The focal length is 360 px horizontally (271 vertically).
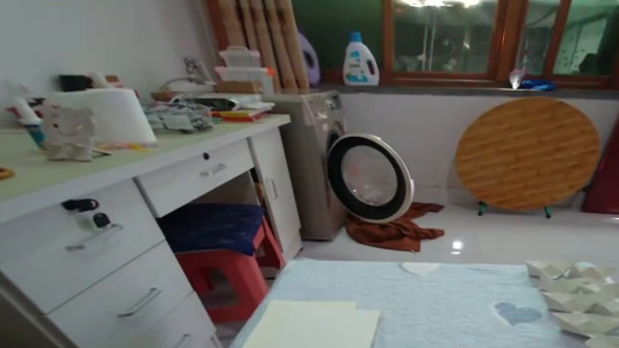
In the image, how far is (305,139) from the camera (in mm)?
1709

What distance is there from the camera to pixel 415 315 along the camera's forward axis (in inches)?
18.72

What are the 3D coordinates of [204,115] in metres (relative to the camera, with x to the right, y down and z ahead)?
(-0.253, -0.181, 1.139)

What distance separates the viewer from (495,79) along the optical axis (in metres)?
2.111

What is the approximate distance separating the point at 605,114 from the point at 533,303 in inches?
79.12

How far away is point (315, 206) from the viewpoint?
6.138 feet

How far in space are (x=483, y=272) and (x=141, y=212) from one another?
0.685 m

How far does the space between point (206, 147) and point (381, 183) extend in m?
0.944

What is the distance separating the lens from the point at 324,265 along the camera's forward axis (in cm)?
69.0

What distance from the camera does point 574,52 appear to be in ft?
7.061

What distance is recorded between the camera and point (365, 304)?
520 millimetres

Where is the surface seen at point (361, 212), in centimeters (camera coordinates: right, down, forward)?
(22.7, 22.4, 171.5)

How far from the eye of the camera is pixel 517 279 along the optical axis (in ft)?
1.761

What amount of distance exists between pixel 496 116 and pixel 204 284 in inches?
72.09

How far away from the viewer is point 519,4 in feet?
6.470

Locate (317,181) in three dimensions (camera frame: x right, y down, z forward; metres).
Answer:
(0.034, 0.043, 1.805)
